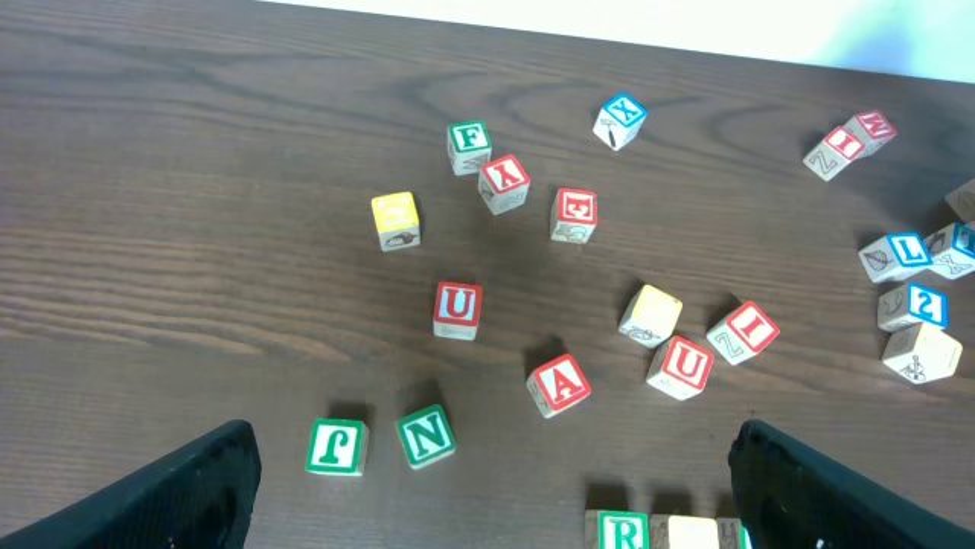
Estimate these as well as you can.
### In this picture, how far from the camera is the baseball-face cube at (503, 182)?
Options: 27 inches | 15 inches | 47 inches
15 inches

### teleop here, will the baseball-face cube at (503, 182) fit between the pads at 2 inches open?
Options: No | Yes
Yes

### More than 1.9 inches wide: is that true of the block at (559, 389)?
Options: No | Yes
No

